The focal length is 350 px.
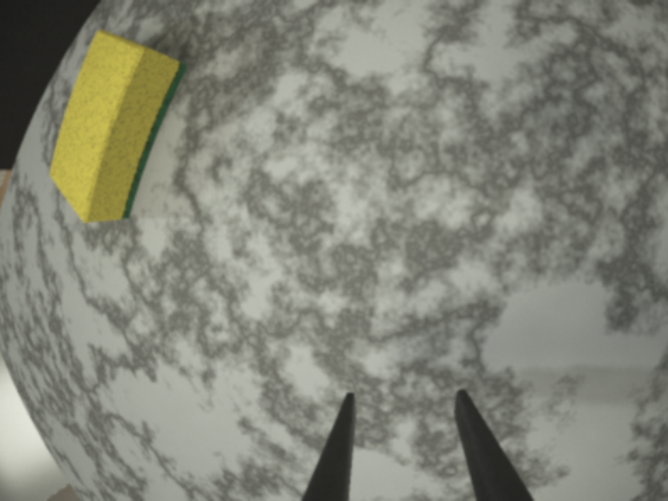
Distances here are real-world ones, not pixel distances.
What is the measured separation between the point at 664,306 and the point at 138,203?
0.31 m

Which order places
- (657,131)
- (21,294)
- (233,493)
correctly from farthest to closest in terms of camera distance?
1. (21,294)
2. (233,493)
3. (657,131)

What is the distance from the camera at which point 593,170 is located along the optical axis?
0.12 meters

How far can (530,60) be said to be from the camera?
11.9 centimetres

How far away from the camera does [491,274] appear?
0.14 metres

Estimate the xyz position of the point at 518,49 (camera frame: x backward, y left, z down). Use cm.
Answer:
(-12.0, -8.0, -9.1)

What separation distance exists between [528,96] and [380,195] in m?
0.08

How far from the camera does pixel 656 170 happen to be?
0.341 ft

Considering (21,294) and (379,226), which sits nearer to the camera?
(379,226)

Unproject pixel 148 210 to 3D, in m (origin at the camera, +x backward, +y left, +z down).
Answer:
(-0.207, 0.124, -0.026)

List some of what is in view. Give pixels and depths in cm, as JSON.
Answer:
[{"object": "sponge", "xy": [112, 125], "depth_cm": 16.2}]

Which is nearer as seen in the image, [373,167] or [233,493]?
[373,167]

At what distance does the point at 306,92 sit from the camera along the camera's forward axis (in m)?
0.16

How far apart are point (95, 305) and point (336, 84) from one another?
261mm

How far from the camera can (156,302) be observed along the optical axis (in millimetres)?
215

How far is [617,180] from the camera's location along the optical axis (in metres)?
0.11

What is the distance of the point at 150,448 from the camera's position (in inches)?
10.11

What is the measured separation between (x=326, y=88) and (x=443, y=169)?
0.07 metres
